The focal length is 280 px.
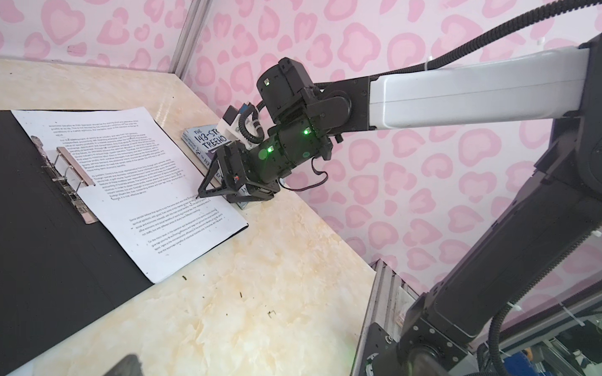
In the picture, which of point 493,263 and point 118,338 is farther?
point 493,263

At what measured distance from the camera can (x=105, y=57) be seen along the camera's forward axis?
23.22 inches

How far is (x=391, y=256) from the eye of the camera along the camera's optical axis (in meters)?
0.719

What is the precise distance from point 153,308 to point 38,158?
0.237 meters

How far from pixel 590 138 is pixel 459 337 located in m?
0.218

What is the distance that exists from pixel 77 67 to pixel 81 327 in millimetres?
483

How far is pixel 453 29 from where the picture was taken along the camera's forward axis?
581 mm

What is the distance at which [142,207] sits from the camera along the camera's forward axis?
378 millimetres

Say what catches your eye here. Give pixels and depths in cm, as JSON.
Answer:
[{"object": "metal clip", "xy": [69, 173], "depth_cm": 32.8}]

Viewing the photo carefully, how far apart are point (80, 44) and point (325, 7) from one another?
1.652 ft

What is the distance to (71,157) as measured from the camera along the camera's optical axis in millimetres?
336

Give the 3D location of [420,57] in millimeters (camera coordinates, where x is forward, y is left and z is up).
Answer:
(608, -232, 240)

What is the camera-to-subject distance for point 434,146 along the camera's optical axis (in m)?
0.636

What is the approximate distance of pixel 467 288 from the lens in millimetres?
322

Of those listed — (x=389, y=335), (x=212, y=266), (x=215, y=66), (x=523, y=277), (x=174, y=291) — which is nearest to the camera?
(x=523, y=277)

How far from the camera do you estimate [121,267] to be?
30.1 centimetres

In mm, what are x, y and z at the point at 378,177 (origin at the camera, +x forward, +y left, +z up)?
(688, -176, 20)

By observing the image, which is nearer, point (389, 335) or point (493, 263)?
point (493, 263)
